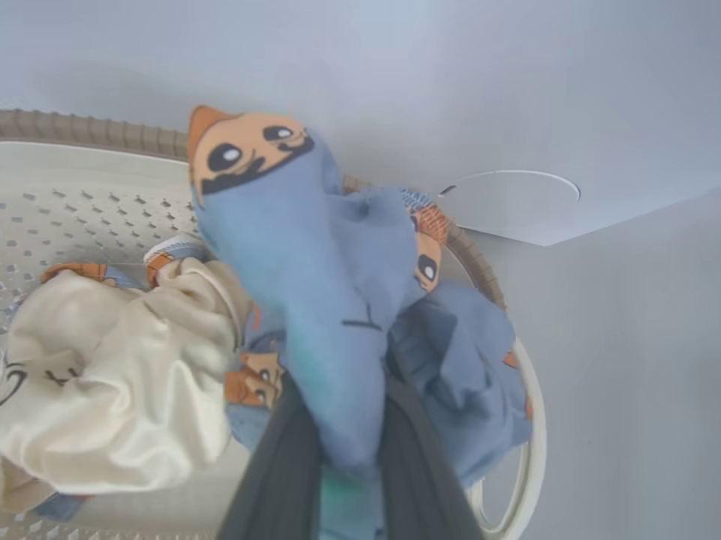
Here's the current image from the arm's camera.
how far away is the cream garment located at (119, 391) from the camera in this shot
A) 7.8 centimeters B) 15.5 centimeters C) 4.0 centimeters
B) 15.5 centimeters
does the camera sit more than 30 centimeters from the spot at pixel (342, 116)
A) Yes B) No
B) No
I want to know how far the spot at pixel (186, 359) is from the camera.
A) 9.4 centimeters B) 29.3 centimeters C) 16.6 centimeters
C) 16.6 centimeters
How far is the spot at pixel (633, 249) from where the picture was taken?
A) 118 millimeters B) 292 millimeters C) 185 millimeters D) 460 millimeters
D) 460 millimeters
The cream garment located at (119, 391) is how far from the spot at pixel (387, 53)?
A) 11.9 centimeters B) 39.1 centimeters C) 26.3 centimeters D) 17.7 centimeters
D) 17.7 centimeters
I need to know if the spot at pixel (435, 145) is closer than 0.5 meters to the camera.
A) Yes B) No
A) Yes
